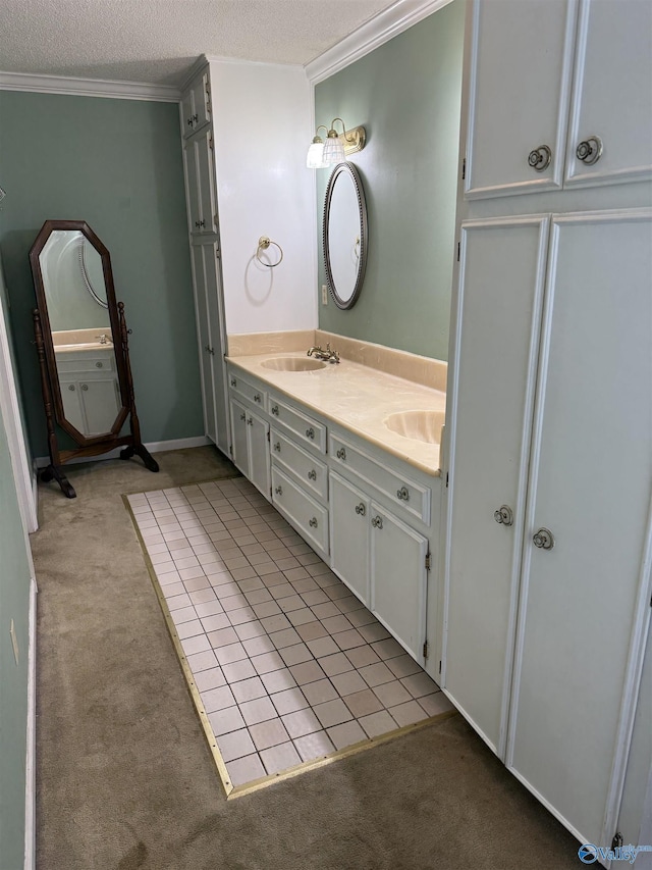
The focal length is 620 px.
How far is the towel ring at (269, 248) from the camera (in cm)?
374.3
